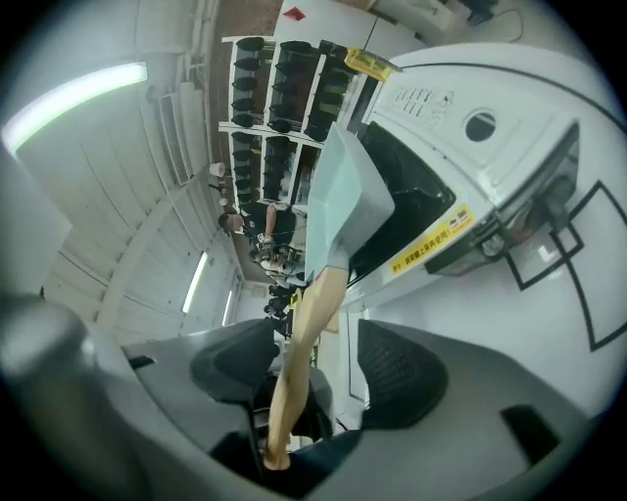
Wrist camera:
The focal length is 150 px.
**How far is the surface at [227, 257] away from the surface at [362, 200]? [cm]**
Around 498.2 cm, point to point.

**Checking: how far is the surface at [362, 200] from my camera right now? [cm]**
Roughly 8.5 cm from the viewpoint.

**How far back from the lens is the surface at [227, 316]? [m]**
About 3.745 m from the camera.

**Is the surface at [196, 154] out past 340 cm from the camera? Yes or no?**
no

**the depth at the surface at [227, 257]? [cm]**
About 422.7 cm from the camera.

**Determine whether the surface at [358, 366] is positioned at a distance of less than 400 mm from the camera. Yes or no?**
yes

